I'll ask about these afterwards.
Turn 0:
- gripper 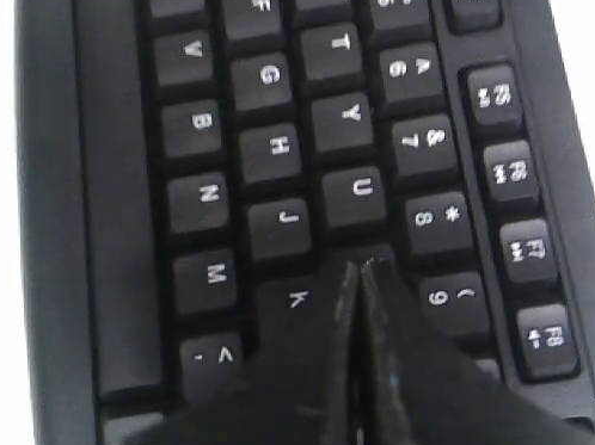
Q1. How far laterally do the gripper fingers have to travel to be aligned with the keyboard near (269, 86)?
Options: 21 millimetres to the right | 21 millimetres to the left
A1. 21 millimetres to the left

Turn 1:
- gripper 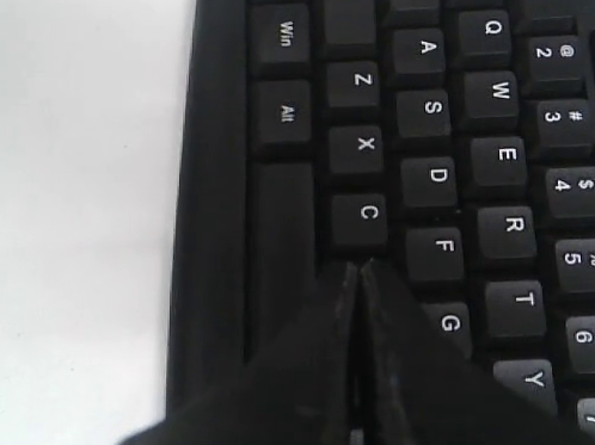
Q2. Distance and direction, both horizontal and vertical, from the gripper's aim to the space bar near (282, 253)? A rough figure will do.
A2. 19 millimetres to the left, then 0 millimetres up

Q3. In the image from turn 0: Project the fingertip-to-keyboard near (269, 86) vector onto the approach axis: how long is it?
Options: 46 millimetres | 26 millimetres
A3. 46 millimetres

